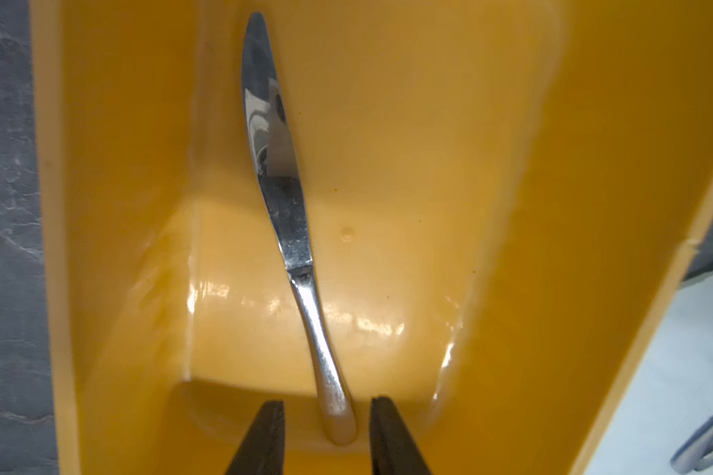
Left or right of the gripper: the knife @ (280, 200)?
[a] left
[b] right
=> a
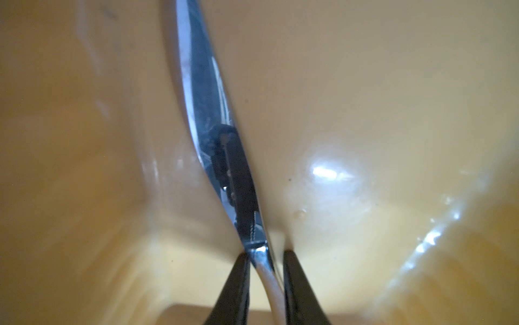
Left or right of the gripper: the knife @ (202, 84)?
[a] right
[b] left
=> b
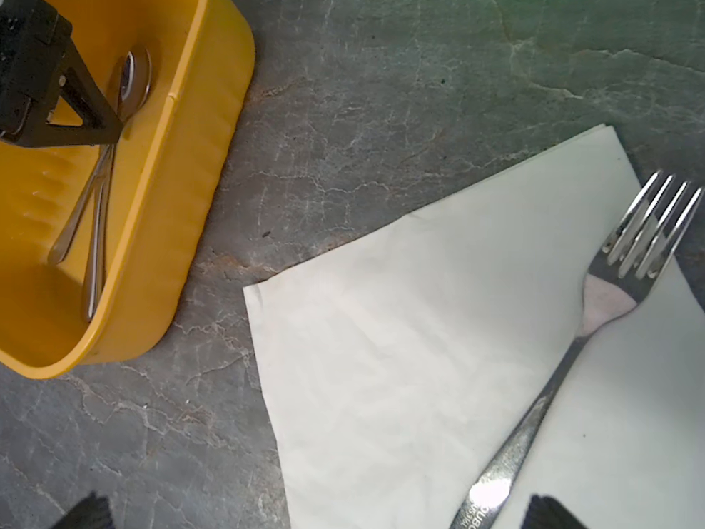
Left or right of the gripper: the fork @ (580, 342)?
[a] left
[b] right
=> b
